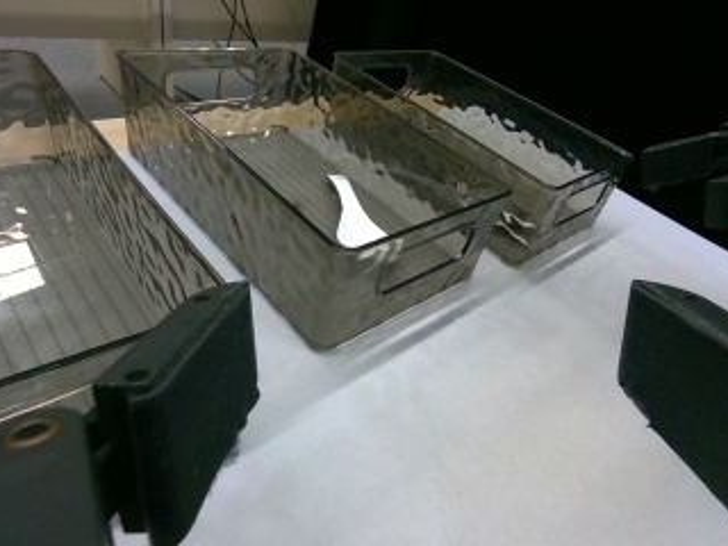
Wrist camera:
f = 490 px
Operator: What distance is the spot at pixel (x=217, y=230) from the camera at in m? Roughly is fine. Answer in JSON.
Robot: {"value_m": 0.33}
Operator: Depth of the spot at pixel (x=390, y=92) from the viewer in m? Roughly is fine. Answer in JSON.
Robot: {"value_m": 0.43}
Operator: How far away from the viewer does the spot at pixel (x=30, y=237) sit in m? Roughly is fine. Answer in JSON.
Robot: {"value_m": 0.30}
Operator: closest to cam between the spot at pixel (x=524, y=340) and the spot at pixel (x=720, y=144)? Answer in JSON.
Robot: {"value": "spot at pixel (x=720, y=144)"}
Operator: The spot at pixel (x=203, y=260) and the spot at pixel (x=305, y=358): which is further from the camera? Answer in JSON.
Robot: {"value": "spot at pixel (x=305, y=358)"}
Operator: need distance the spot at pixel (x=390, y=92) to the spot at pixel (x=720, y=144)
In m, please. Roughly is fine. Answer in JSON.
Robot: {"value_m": 0.26}
